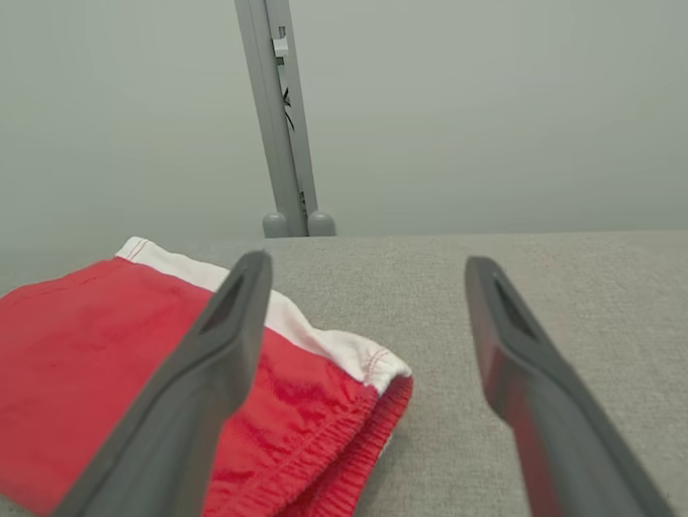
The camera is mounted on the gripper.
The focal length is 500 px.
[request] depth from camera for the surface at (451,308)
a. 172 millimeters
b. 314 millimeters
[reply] b
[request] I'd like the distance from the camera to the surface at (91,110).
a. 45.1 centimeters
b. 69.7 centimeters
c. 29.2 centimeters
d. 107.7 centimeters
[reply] b
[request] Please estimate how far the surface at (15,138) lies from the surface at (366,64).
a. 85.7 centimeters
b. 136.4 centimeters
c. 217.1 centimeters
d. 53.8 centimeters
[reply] d
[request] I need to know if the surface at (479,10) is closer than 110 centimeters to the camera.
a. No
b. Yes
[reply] b
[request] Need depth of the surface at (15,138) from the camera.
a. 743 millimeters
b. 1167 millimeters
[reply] a
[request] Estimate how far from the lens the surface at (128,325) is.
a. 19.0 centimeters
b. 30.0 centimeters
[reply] b
